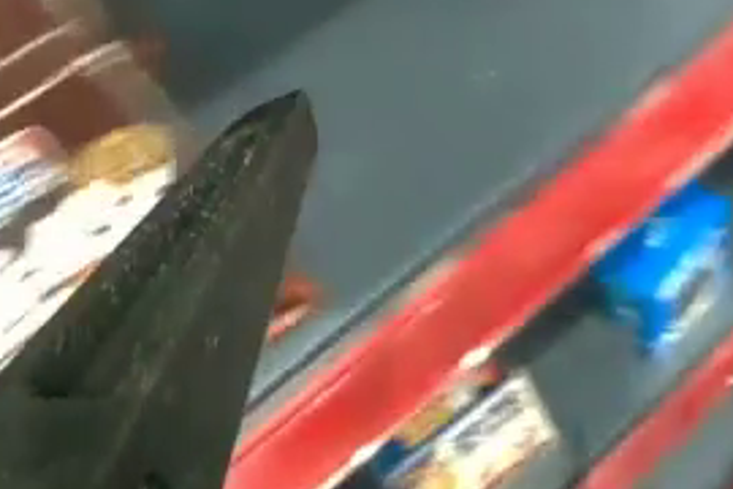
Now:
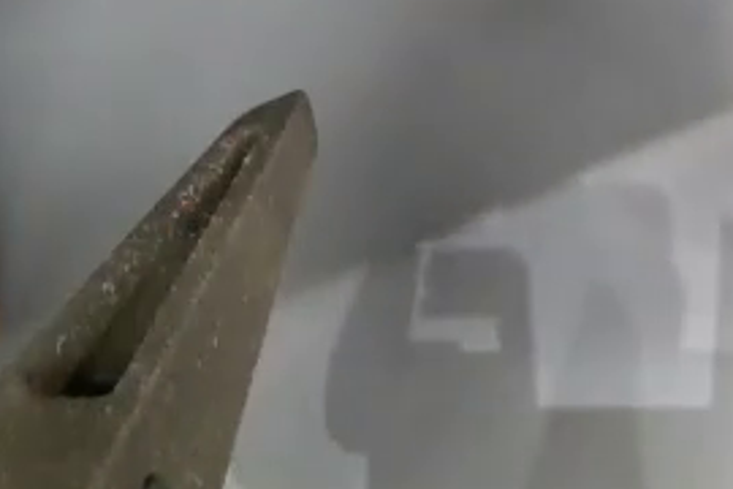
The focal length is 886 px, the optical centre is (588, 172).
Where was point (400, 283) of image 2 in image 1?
out of view
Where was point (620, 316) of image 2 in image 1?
out of view
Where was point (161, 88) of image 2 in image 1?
out of view
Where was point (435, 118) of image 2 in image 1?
out of view
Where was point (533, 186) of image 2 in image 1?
out of view
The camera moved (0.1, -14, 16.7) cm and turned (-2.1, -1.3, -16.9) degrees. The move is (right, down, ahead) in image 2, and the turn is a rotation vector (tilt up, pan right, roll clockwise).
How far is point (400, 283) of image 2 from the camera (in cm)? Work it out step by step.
In image 1: out of view, so can't triangulate
Depth by eye ≈ 22.2 cm
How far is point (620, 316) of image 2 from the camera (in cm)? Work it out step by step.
In image 1: out of view, so can't triangulate
Depth by eye ≈ 22.0 cm
